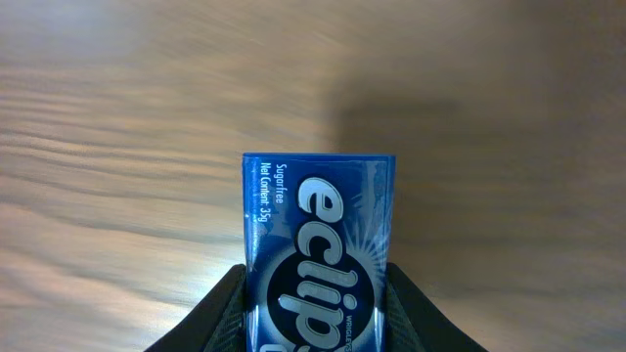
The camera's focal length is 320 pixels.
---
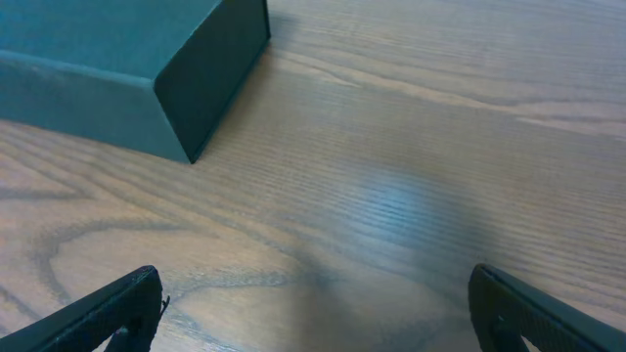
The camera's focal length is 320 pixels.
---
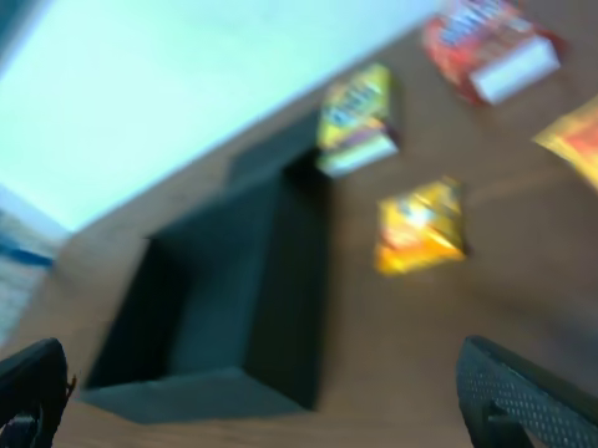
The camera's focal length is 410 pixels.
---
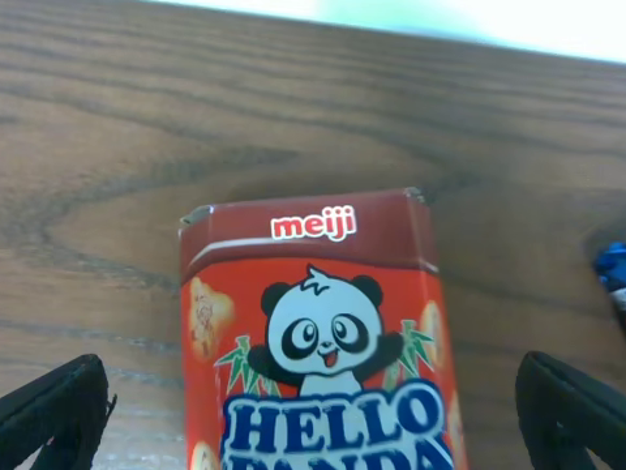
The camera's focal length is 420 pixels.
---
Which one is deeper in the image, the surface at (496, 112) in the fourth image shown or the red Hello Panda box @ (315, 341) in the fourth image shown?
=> The surface at (496, 112) in the fourth image shown
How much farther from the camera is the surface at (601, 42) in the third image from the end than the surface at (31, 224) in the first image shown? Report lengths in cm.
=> 17.4cm
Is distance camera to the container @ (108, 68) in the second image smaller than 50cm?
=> Yes
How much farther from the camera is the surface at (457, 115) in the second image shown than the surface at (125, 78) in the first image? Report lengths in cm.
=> 12.3cm
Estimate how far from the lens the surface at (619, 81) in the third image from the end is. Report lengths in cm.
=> 30.1cm
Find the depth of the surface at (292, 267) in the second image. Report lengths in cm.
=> 20.3cm
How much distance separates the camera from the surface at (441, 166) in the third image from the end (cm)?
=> 24.6cm
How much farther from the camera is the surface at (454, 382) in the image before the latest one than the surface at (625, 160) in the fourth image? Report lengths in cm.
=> 6.2cm
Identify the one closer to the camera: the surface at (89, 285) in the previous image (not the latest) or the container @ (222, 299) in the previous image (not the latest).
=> The container @ (222, 299) in the previous image (not the latest)
